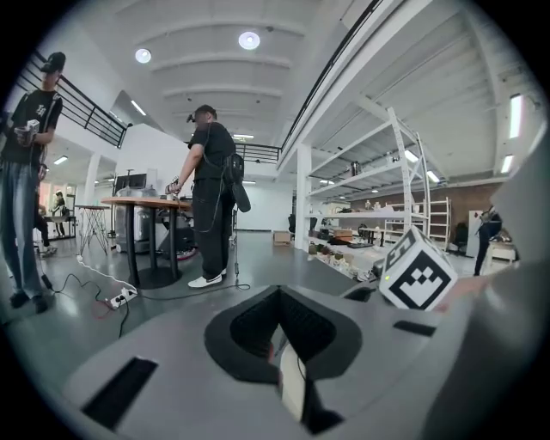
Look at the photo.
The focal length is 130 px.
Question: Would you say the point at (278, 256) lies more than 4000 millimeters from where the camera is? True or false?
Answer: False.

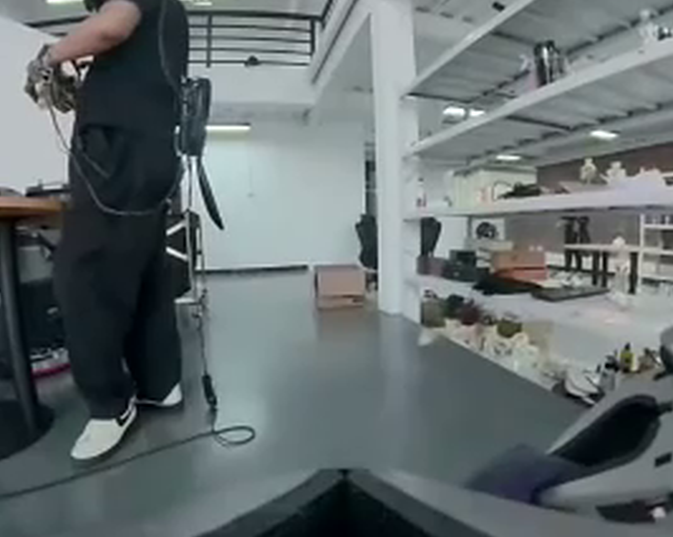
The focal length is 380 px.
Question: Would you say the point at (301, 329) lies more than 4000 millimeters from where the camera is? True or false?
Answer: False.

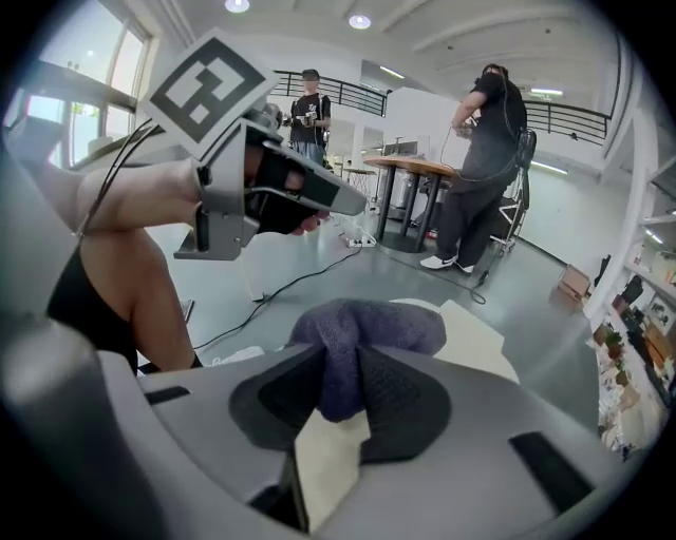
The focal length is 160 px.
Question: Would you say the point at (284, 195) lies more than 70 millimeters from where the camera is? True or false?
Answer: True.

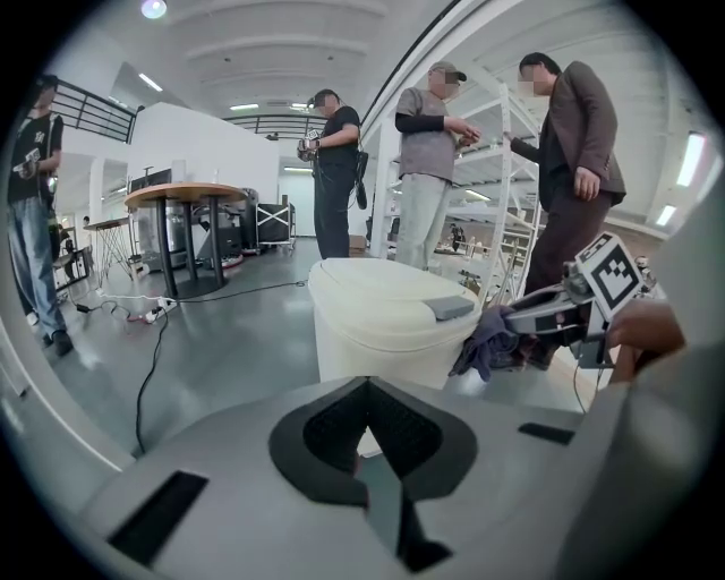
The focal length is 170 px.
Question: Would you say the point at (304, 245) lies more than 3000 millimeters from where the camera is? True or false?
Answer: True.

